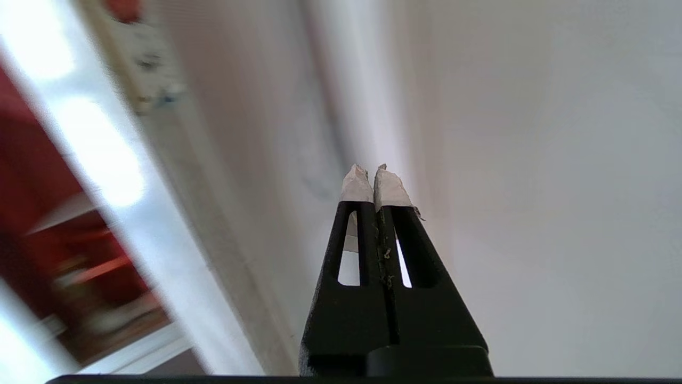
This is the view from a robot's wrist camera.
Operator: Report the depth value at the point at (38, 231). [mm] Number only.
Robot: 586
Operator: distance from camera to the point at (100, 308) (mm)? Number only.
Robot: 658
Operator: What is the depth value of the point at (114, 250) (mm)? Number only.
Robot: 667
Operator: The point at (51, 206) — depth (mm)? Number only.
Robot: 613
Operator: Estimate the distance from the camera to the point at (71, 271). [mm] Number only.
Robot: 607
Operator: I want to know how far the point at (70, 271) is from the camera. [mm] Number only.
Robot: 606
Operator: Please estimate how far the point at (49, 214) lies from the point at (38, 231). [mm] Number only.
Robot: 31
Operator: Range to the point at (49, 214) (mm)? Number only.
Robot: 594
